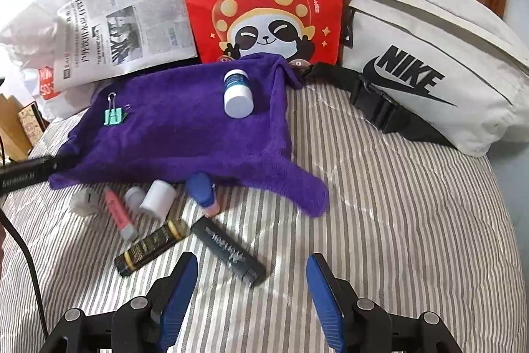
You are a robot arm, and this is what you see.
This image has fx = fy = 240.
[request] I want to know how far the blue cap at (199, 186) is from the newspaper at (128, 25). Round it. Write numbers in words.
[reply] Thirty-four centimetres.
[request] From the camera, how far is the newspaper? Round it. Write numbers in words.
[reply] Twenty-eight centimetres.
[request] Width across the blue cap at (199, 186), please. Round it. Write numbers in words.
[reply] Two centimetres.
